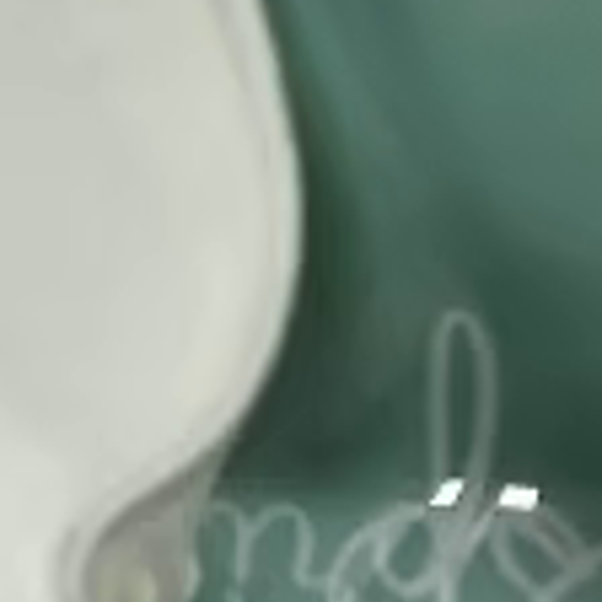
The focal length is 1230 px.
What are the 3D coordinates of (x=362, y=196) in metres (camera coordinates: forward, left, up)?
(0.138, -0.006, 0.011)

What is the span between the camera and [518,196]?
0.128 metres

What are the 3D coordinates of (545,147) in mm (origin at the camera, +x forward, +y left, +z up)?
(124, -23, 14)

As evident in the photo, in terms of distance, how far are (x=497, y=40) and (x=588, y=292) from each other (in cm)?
2.7

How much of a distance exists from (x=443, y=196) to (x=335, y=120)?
1.4 cm

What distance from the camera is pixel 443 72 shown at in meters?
0.125

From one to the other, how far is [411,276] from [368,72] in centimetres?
2.4

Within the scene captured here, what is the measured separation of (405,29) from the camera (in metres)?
0.124

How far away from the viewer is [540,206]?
0.418 feet

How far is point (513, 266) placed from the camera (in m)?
0.133

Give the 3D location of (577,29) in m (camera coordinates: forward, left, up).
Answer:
(0.116, -0.024, 0.023)

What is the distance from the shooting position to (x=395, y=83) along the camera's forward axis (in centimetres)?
12.8

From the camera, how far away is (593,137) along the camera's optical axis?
0.121 m

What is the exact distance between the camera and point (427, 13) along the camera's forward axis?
0.123 meters

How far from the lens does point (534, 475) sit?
5.77 inches
